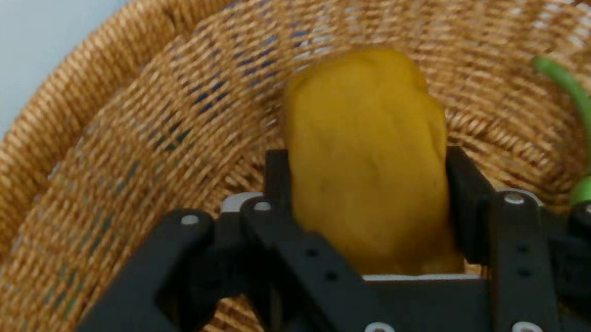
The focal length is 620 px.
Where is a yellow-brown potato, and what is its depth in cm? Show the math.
Position in the image: (366, 142)
Opposite edges: (291, 175), (445, 155)
Size in pixels = √((445 − 291)² + (175 − 155)²) = 155 px
Actual size ≈ 4.3 cm
Distance from the camera = focal length × actual size ÷ size in pixels = 620 × 4.3 ÷ 155 = 17.2 cm
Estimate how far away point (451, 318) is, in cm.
10.6
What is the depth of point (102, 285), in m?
0.225
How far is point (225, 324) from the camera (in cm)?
22.7
